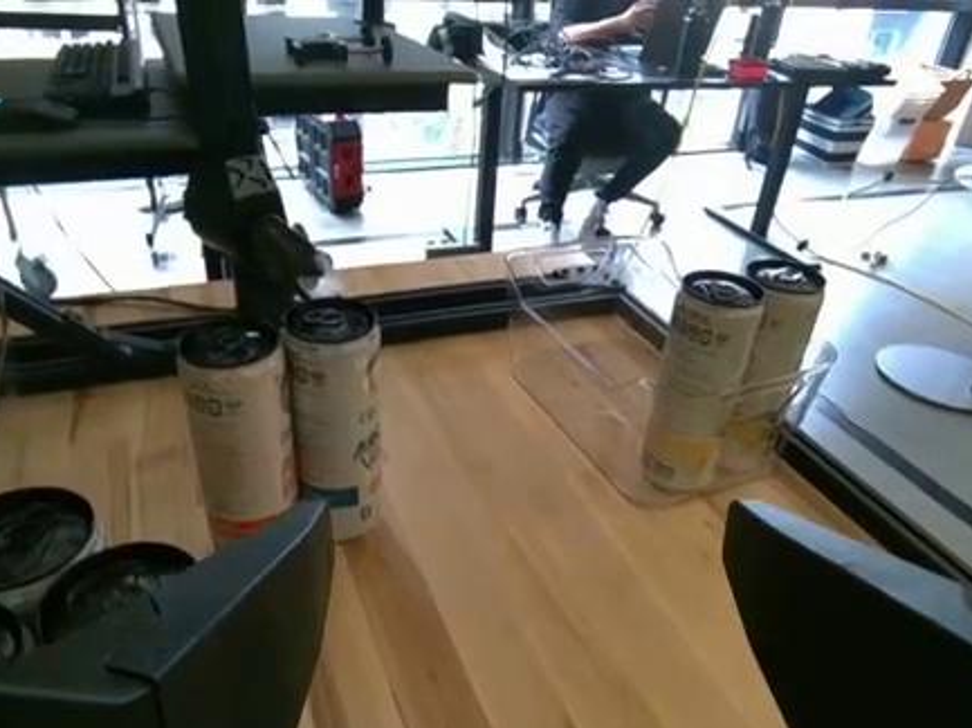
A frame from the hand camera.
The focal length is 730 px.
Is the soda can at pixel column 717, row 313 leftward or rightward of the gripper?
A. right B. left
Answer:
A
Would moving the gripper 20 cm in its pointing direction leave it still before the soda can at pixel column 717, row 313?
A. Yes B. No
Answer:
A
